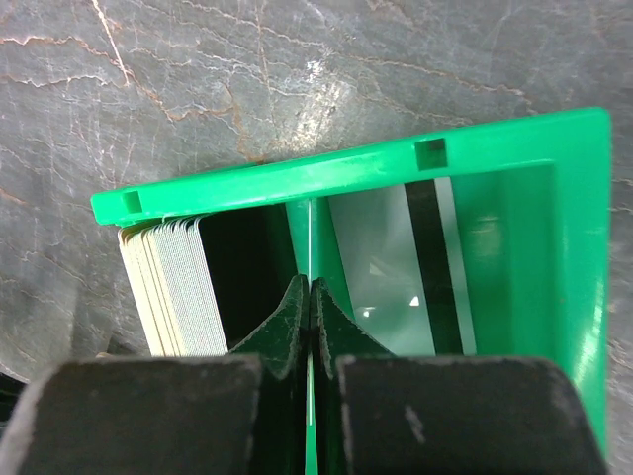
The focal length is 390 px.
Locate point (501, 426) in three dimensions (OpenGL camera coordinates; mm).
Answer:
(15, -15, -31)

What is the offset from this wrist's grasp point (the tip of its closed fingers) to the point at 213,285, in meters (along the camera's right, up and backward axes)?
(-0.037, 0.000, 0.000)

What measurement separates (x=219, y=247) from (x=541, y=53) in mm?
142

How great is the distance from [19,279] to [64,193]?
3.40 inches

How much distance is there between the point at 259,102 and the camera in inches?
7.07

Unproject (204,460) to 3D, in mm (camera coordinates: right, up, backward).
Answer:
(-8, -17, -29)

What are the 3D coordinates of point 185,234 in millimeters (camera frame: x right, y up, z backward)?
(-49, 2, -146)

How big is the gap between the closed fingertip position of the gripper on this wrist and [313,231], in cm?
3.3

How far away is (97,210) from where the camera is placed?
0.125m

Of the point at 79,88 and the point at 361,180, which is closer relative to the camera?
the point at 361,180

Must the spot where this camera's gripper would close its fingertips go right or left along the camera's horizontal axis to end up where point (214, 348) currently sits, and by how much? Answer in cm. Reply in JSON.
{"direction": "left", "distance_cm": 3.9}

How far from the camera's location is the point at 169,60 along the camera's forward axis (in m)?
0.188

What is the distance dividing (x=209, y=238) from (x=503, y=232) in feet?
0.383

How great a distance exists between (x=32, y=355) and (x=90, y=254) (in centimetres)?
11.7

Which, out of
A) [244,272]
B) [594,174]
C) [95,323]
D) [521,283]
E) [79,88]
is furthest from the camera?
[95,323]

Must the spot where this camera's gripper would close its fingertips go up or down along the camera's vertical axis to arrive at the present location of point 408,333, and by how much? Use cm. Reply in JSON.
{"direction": "down", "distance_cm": 2.8}

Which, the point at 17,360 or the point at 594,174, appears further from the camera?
the point at 17,360

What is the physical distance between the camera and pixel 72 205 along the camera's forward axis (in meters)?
0.233

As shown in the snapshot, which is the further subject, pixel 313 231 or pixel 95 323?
pixel 95 323

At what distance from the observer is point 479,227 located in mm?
158

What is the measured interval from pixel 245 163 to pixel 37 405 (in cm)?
16.7

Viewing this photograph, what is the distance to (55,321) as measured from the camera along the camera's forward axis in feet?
0.882

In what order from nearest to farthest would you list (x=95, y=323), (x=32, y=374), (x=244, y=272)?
(x=244, y=272), (x=95, y=323), (x=32, y=374)

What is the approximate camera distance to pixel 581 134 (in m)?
0.078

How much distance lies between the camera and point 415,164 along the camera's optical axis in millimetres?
91

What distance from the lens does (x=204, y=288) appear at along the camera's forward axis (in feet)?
0.492

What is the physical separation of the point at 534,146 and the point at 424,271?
0.318 ft
